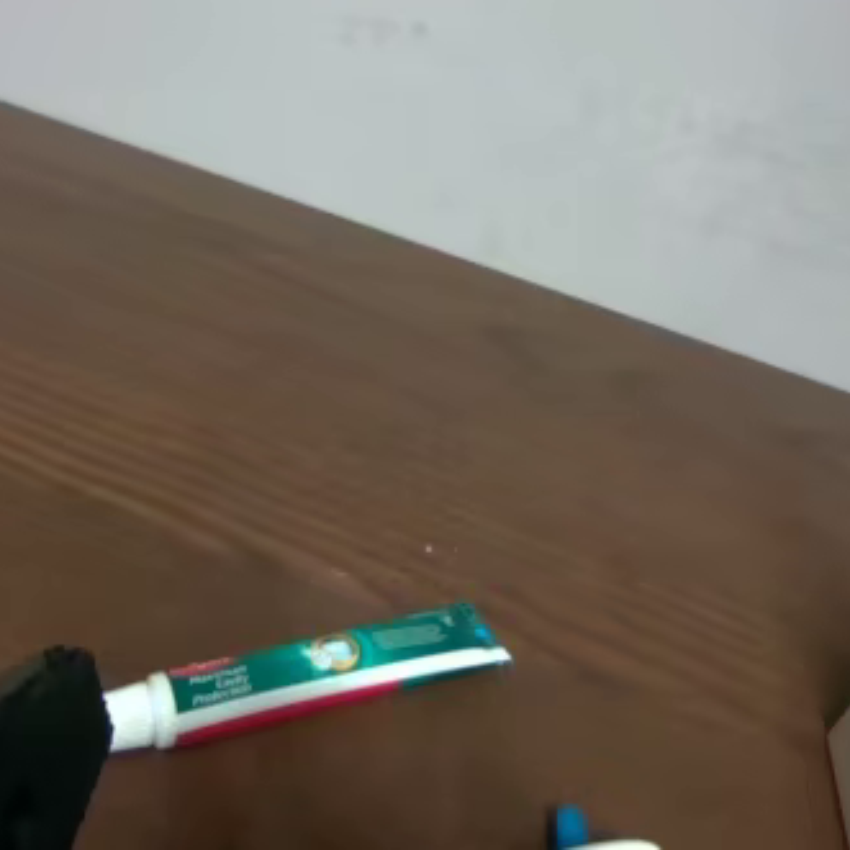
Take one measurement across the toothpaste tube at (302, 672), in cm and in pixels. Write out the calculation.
Real size ≈ 2.2 cm
Opposite edges: (296, 642), (311, 709)
Size in the image = √((311 - 296)² + (709 - 642)²) = 69 px
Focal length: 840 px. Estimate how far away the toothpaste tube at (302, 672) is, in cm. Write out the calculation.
Depth = focal length · real size / size in the image = 840 · 2.2 / 69 = 26.8 cm
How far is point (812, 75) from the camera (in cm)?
51.1
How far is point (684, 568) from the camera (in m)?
0.394
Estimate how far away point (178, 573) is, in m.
0.306
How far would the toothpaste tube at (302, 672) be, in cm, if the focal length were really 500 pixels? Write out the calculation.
Depth = focal length · real size / size in the image = 500 · 2.2 / 69 = 15.9 cm
